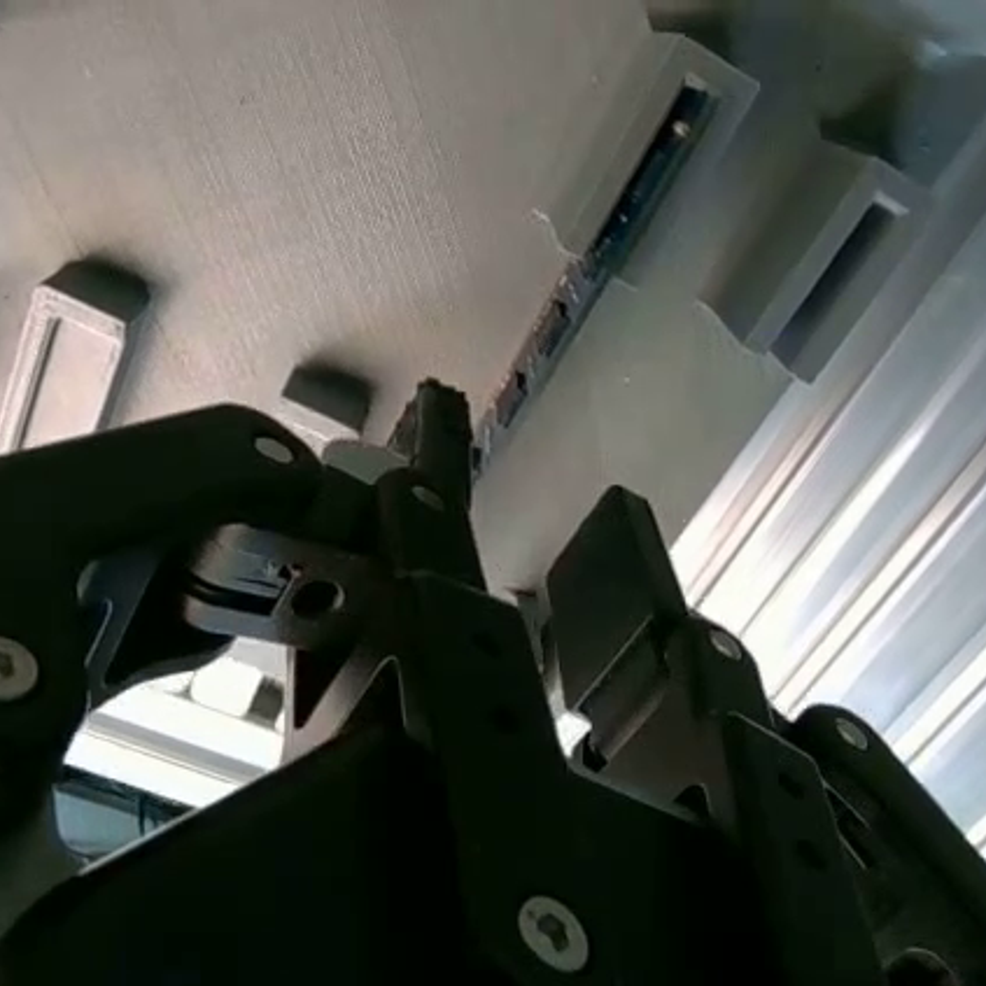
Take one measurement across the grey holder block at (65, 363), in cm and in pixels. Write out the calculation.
Real span ≈ 1.9 cm
Edge pixels: (17, 350), (120, 379)
Apparent span = √((120 - 17)² + (379 - 350)²) = 107 px
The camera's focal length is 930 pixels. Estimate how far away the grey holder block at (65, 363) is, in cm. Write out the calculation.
Depth = focal length · real span / apparent span = 930 · 1.9 / 107 = 16.5 cm
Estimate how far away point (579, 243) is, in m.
0.149
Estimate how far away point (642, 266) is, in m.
0.150
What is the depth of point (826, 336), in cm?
15.5
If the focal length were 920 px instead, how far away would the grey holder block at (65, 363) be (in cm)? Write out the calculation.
Depth = focal length · real span / apparent span = 920 · 1.9 / 107 = 16.3 cm
